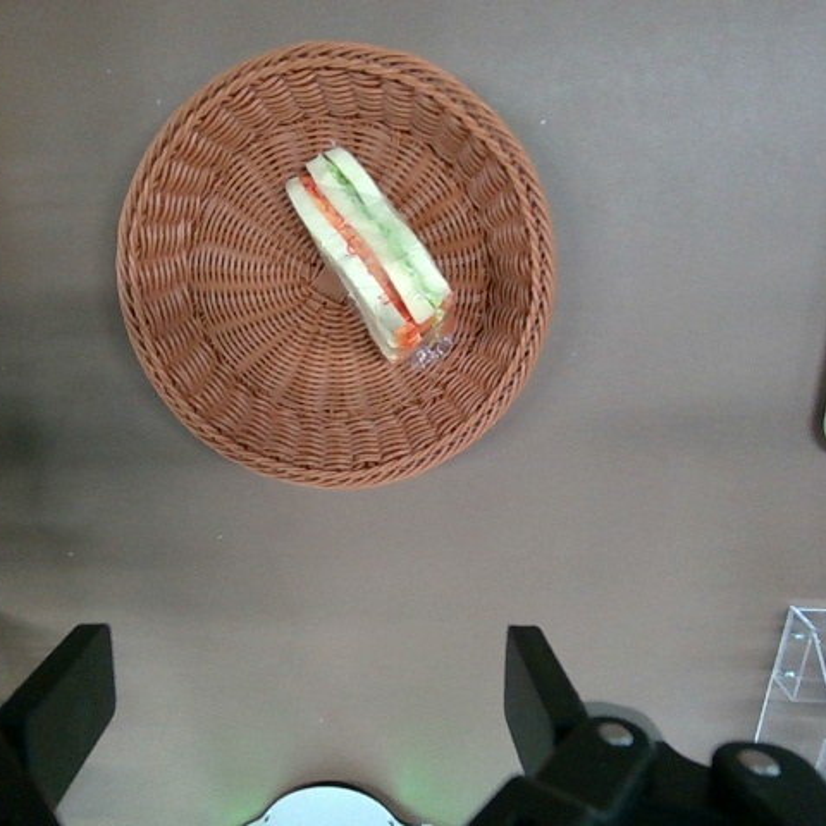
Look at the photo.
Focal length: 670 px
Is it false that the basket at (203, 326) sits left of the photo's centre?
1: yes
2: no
2
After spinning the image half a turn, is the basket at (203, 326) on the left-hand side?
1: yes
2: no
2
